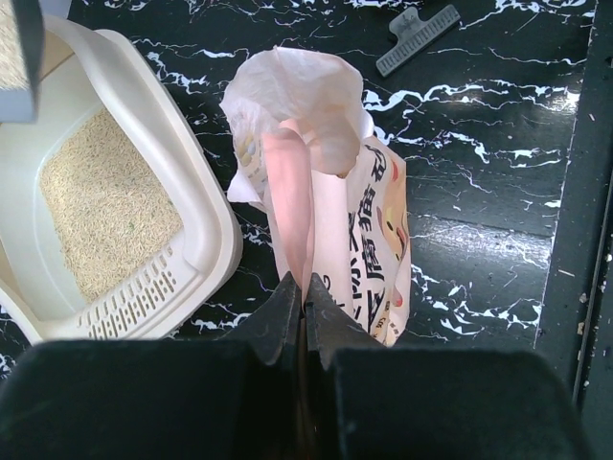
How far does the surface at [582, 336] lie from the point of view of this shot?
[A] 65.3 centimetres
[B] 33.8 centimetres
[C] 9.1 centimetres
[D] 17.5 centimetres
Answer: [B] 33.8 centimetres
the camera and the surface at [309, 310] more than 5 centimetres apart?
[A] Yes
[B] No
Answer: [A] Yes
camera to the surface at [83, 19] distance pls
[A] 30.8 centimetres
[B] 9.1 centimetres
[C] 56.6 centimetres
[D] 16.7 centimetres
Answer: [C] 56.6 centimetres
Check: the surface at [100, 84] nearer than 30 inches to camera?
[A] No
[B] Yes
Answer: [B] Yes
